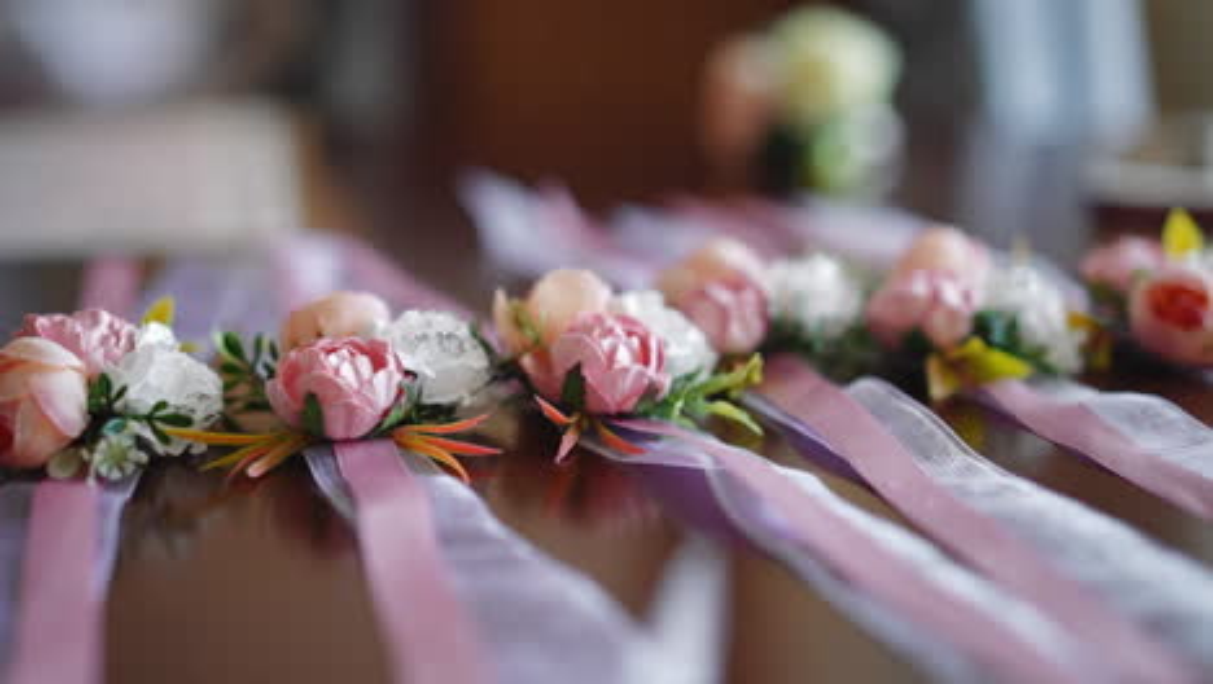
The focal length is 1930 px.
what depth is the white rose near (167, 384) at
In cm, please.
49.1 cm.
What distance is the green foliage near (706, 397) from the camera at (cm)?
54.4 cm.
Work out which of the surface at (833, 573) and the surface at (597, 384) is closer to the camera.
The surface at (833, 573).
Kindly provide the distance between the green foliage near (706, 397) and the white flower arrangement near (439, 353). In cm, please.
8.2 cm.
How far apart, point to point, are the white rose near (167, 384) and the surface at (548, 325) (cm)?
10.2 cm.
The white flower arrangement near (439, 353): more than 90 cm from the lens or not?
No.
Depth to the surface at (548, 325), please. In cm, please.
52.2 cm.
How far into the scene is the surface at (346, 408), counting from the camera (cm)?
48.5 cm.
